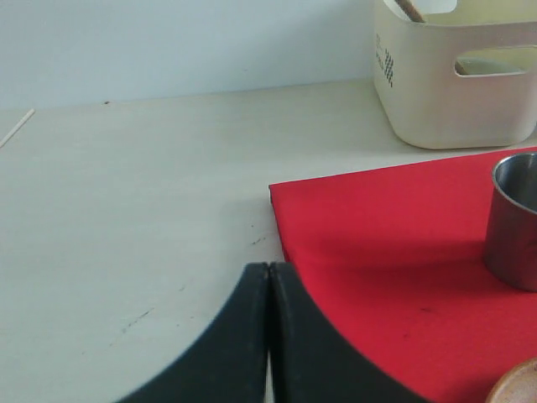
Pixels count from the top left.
Euclidean distance to the steel cup near <515, 220> from fingertips: 22 cm.
gap fingertips the red cloth near <387, 253>: 24 cm.
